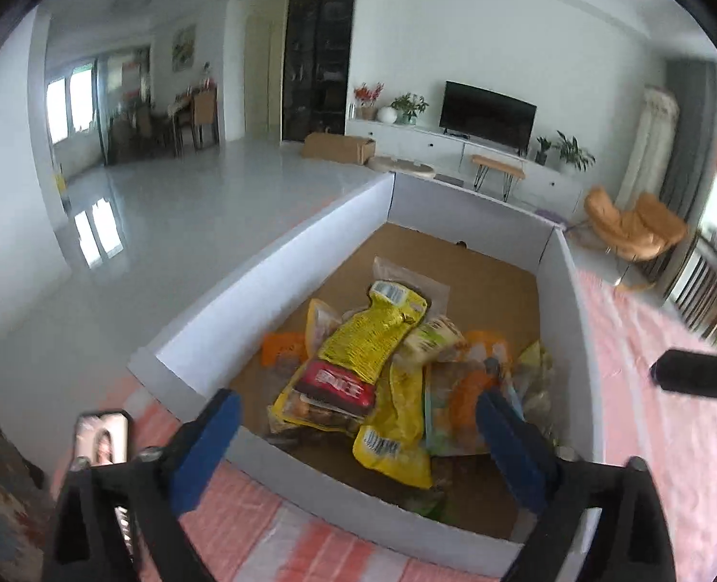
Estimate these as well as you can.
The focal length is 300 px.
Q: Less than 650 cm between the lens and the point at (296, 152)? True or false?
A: True.
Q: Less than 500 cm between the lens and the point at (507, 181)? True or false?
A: True.
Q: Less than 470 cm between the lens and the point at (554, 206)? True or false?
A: True.
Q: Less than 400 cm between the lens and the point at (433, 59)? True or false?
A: True.
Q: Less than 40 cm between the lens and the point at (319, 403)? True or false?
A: True.
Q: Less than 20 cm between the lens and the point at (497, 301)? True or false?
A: False.
